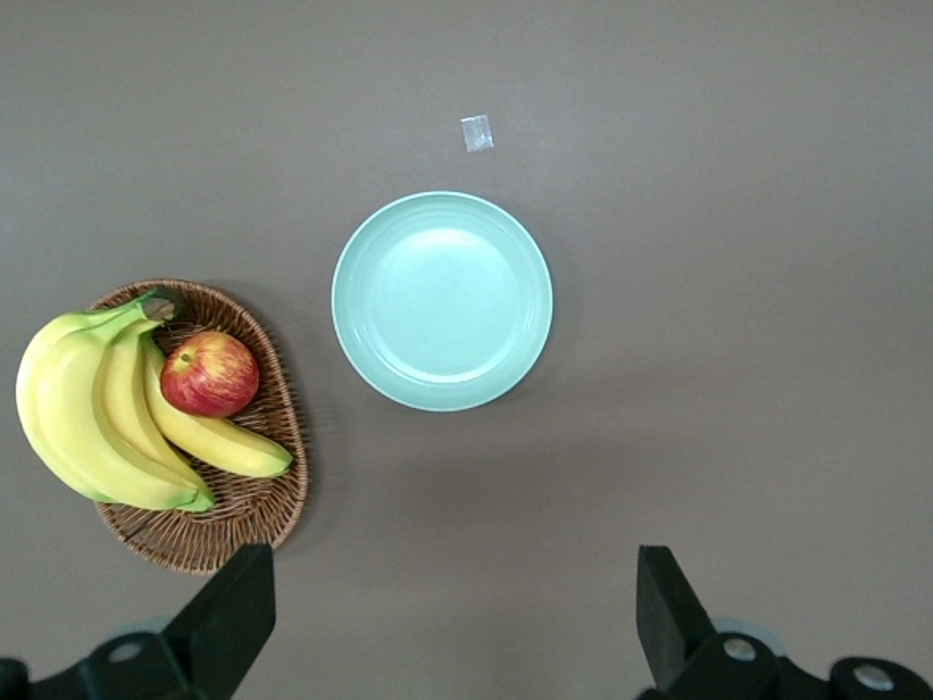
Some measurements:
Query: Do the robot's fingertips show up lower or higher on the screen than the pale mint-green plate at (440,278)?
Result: lower
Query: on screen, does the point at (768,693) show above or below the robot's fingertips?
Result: below
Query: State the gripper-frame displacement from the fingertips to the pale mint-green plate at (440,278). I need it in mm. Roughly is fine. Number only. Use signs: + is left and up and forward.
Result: 43, 70, 411
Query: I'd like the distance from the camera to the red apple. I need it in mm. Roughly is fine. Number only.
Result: 508
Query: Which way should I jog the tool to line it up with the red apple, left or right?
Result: left
